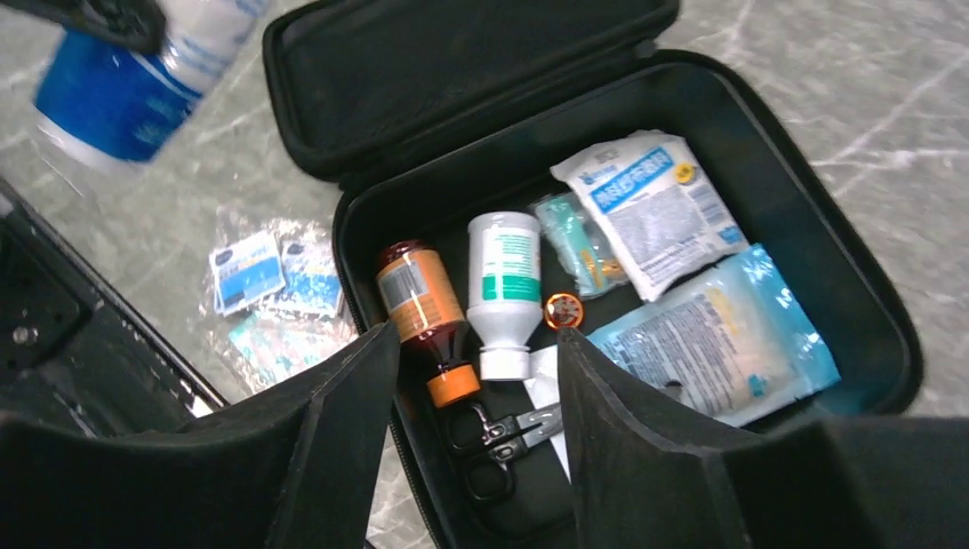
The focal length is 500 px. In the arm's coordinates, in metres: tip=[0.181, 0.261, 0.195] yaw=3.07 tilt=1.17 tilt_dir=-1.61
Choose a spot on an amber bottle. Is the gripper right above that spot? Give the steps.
Amber bottle: pixel (418, 296)
Where the gripper would land: (504, 377)
Error right in the image ≈ -0.049 m
Error up in the image ≈ 0.046 m
Image right, in the arm's axes = (cos(yaw), sin(yaw)) = (cos(3.07), sin(3.07)) = (-0.997, 0.072)
Image up, in the arm's axes = (-sin(yaw), cos(yaw)) = (-0.072, -0.997)
Move = error right × image right + error up × image up = -0.049 × (-0.997, 0.072) + 0.046 × (-0.072, -0.997) = (0.046, -0.049) m
Target = tip + move = (0.181, 0.261) + (0.046, -0.049) = (0.227, 0.212) m
Length of the move = √(0.046² + (-0.049)²) = 0.067 m
Lined up (within 0.02 m)? 0.067 ≥ 0.02, so no
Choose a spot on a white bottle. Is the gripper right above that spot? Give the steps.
White bottle: pixel (506, 275)
Where the gripper would land: (504, 377)
Error right in the image ≈ 0.003 m
Error up in the image ≈ 0.058 m
Image right, in the arm's axes = (cos(yaw), sin(yaw)) = (cos(3.07), sin(3.07)) = (-0.997, 0.072)
Image up, in the arm's axes = (-sin(yaw), cos(yaw)) = (-0.072, -0.997)
Move = error right × image right + error up × image up = 0.003 × (-0.997, 0.072) + 0.058 × (-0.072, -0.997) = (-0.007, -0.058) m
Target = tip + move = (0.181, 0.261) + (-0.007, -0.058) = (0.174, 0.203) m
Length of the move = √((-0.007)² + (-0.058)²) = 0.058 m
Lined up (within 0.02 m)? 0.058 ≥ 0.02, so no
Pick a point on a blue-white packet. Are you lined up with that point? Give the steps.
Blue-white packet: pixel (243, 263)
Where the gripper would land: (504, 377)
Error right in the image ≈ -0.190 m
Error up in the image ≈ 0.085 m
Image right, in the arm's axes = (cos(yaw), sin(yaw)) = (cos(3.07), sin(3.07)) = (-0.997, 0.072)
Image up, in the arm's axes = (-sin(yaw), cos(yaw)) = (-0.072, -0.997)
Move = error right × image right + error up × image up = -0.190 × (-0.997, 0.072) + 0.085 × (-0.072, -0.997) = (0.183, -0.098) m
Target = tip + move = (0.181, 0.261) + (0.183, -0.098) = (0.364, 0.163) m
Length of the move = √(0.183² + (-0.098)²) = 0.208 m
Lined up (within 0.02 m)? 0.208 ≥ 0.02, so no
